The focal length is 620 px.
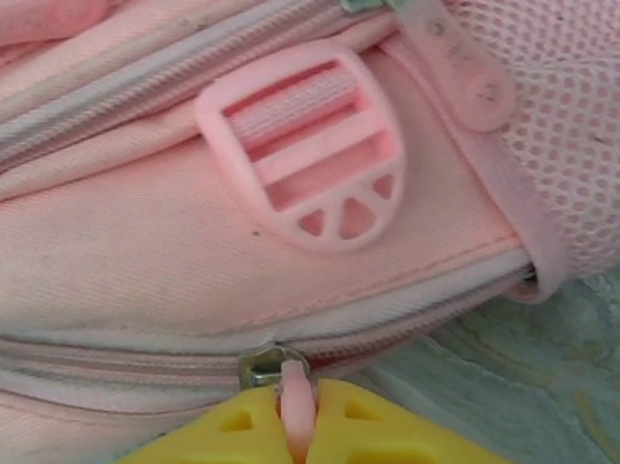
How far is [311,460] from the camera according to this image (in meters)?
0.071

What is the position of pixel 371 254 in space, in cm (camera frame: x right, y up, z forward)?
(1.2, -0.4, 12.6)

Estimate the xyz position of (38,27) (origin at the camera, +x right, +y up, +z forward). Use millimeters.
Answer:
(-57, 43, 124)

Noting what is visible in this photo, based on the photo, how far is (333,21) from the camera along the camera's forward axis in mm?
124

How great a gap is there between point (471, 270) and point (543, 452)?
8.0cm

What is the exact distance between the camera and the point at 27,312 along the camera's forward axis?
11.3 cm

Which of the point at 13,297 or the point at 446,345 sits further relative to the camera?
the point at 446,345

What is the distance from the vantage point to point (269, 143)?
11.9cm

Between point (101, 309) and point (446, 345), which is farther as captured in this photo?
point (446, 345)

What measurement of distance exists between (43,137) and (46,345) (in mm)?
41

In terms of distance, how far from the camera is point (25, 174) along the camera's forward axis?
0.114 metres

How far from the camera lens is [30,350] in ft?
0.395

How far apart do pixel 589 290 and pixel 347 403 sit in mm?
137

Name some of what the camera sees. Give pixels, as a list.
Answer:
- slider (275,364)

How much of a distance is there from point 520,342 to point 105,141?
0.139 m

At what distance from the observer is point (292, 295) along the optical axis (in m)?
0.125

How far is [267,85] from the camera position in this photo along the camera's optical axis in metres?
0.119
